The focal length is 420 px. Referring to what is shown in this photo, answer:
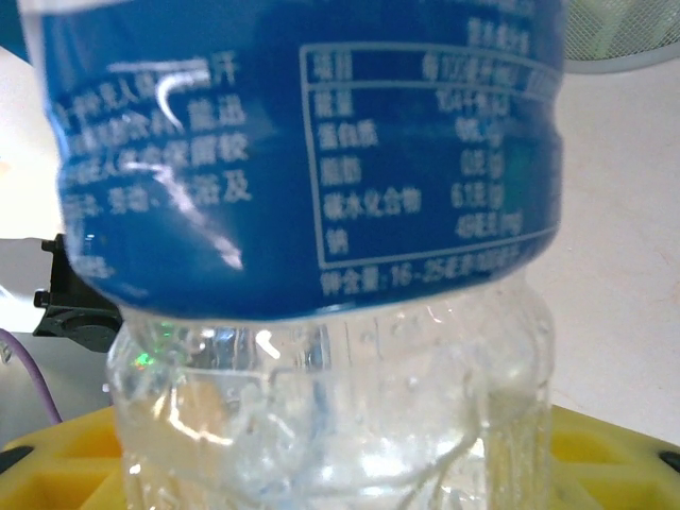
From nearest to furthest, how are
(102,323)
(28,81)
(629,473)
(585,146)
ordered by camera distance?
(629,473)
(585,146)
(102,323)
(28,81)

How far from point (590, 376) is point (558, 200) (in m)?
0.124

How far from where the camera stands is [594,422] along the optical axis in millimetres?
73

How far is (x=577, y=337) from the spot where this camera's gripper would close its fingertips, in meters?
0.236

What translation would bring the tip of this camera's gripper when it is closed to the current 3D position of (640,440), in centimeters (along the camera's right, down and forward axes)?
(4.8, -0.3, -2.7)

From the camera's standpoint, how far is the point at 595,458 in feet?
0.232

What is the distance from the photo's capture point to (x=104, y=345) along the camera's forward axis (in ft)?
1.215

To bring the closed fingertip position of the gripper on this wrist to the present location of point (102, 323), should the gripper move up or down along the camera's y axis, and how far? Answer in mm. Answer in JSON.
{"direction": "down", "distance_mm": 23}

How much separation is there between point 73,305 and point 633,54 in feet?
1.489

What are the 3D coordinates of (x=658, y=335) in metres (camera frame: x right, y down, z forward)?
(0.194, 0.048, 0.250)

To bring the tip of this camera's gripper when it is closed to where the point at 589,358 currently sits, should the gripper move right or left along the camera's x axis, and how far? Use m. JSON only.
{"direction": "right", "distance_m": 0.159}

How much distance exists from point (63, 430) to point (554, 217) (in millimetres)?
311

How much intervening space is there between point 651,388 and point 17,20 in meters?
0.694

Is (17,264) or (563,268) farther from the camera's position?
(17,264)

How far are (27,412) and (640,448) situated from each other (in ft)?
1.946

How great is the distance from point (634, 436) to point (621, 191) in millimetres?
271

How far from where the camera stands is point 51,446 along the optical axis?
2.52 inches

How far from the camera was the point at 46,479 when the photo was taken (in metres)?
0.059

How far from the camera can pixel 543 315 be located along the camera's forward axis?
0.285 metres

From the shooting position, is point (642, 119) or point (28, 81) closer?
point (642, 119)

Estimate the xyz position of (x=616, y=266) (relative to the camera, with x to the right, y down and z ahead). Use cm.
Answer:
(18.3, 0.7, 27.2)

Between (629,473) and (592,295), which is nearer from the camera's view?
(629,473)

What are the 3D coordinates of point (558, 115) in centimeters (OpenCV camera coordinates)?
(17.2, -10.9, 32.4)

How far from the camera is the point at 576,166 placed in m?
0.304

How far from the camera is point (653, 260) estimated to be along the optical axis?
0.263 metres

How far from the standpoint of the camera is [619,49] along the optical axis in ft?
0.959

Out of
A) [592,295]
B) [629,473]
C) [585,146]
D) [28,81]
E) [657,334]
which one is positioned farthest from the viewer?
[28,81]
